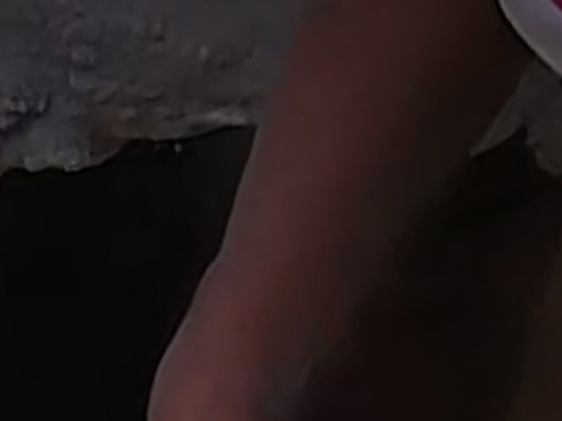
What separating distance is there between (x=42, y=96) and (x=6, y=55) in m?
0.032

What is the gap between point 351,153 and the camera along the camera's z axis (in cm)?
42.4

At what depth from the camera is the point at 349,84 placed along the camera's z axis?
0.432 meters

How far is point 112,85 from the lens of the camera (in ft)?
2.222

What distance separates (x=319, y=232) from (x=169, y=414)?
0.286 feet

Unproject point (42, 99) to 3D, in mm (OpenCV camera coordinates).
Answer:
(-138, -65, 680)

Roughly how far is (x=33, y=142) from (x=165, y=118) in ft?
0.263

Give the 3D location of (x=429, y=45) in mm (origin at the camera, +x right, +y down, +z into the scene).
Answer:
(52, -58, 434)

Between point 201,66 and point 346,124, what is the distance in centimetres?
25.9

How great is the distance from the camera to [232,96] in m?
0.687

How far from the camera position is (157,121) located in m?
0.708

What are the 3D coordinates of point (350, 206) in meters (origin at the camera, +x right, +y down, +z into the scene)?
(0.024, -0.001, 0.421)

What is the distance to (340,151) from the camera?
424 mm

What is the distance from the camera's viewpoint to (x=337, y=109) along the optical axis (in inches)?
16.90

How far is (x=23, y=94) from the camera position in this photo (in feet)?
2.223

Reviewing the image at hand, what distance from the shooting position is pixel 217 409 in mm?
366

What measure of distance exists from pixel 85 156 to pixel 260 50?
14.1 cm
